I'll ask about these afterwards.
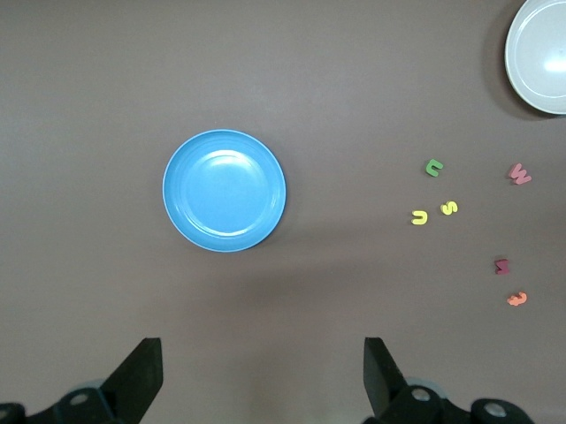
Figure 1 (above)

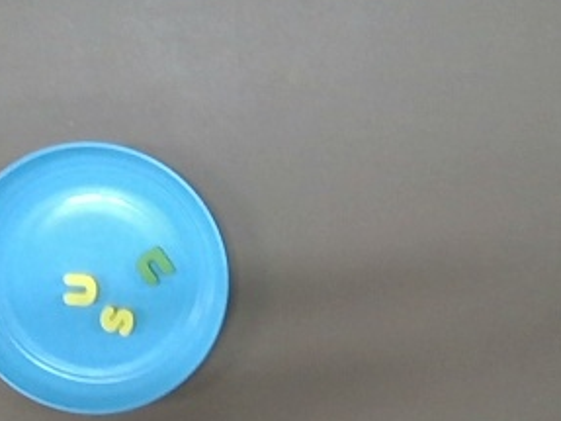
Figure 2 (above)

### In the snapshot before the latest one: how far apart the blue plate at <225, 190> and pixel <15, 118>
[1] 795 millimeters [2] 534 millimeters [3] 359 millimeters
3

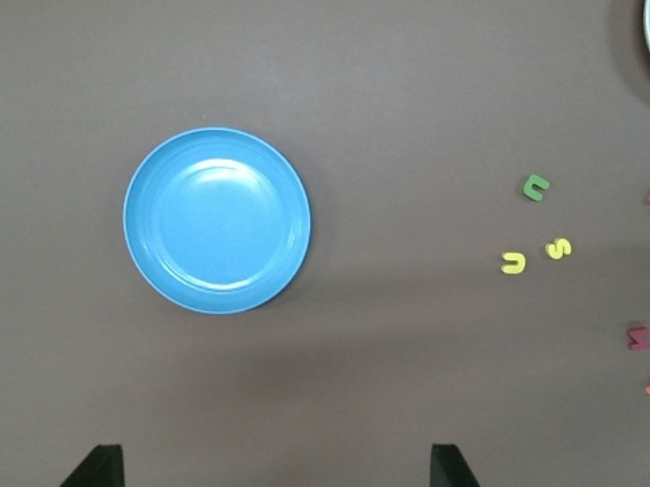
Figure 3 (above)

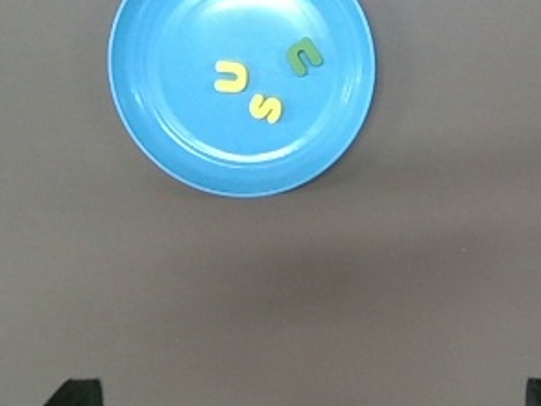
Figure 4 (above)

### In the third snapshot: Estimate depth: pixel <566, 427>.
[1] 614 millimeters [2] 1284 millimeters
1

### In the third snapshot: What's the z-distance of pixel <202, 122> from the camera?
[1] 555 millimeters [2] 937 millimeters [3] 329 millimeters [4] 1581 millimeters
1

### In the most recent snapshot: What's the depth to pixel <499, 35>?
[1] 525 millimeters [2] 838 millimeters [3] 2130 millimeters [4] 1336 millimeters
1

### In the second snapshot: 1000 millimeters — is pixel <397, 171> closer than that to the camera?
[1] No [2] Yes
2

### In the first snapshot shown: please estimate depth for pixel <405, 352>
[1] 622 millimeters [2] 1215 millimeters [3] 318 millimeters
1

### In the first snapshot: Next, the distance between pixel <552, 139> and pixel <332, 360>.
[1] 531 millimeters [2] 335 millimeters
1

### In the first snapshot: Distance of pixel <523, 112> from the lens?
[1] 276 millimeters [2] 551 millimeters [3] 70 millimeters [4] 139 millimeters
2

